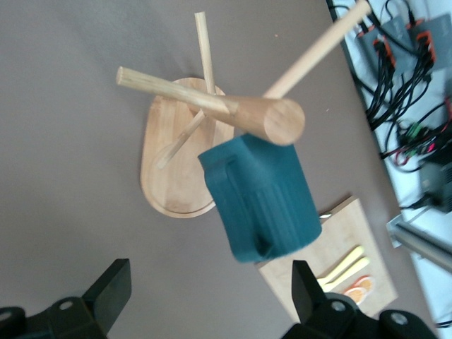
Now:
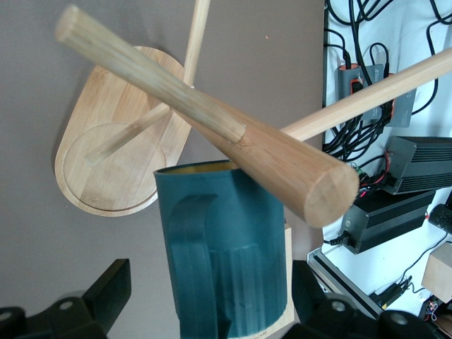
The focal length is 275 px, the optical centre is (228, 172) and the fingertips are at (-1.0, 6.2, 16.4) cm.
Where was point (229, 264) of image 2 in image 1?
[258, 201]
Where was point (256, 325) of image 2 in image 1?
[292, 243]
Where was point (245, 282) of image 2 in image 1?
[273, 212]
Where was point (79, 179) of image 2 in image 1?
[160, 191]
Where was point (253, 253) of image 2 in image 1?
[273, 189]
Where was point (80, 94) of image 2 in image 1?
[146, 128]
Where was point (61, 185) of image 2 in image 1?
[149, 199]
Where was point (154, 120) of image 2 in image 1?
[195, 126]
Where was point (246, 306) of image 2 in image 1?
[279, 230]
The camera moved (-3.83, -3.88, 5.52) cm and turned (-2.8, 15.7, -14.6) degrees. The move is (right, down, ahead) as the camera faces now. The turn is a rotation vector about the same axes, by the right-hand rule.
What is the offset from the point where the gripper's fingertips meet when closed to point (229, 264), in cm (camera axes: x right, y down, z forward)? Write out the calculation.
Same point in image 1: (258, 201)
Lens distortion: small
Corrected for the turn = (258, 201) rotated by (2.8, -15.7, 14.6) degrees = (176, 185)
Disparity in y = 185 - 264 = -79 px
Pixels from centre = 185 - 172 = 13 px
Depth = (focal length * move down - pixels from centre * move ahead) / disparity = (275 * (-3.88) - 13 * 5.52) / (-79) = (-1067 - 71.76) / (-79) = -1138.76 / (-79) = 14.4 cm
Right of the camera = (x - centre x) * depth / focal length = (229 - 228) * 14.4 / 275 = 0.1 cm
Down from the camera = (y - centre y) * depth / focal length = (264 - 172) * 14.4 / 275 = 4.8 cm
From the fingertips = (right, down, depth) - fingertips = (0.1, 4.8, 14.4) - (-1.0, 6.2, 16.4) = (1.1, -1.4, -2.0) cm
Would the fingertips close on that exact spot? maybe
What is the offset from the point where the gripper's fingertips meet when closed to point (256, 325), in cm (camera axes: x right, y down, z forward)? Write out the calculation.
Same point in image 1: (292, 243)
Lens distortion: small
Corrected for the turn = (292, 243) rotated by (2.8, -15.7, 14.6) degrees = (198, 232)
Disparity in y = 232 - 325 = -93 px
Pixels from centre = 232 - 172 = 60 px
Depth = (focal length * move down - pixels from centre * move ahead) / disparity = (275 * (-3.88) - 60 * 5.52) / (-93) = (-1067 - 331.2) / (-93) = -1398.2 / (-93) = 15.0 cm
Right of the camera = (x - centre x) * depth / focal length = (256 - 228) * 15.0 / 275 = 1.5 cm
Down from the camera = (y - centre y) * depth / focal length = (325 - 172) * 15.0 / 275 = 8.3 cm
From the fingertips = (right, down, depth) - fingertips = (1.5, 8.3, 15.0) - (-1.0, 6.2, 16.4) = (2.5, 2.1, -1.4) cm
Would the fingertips close on that exact spot? no
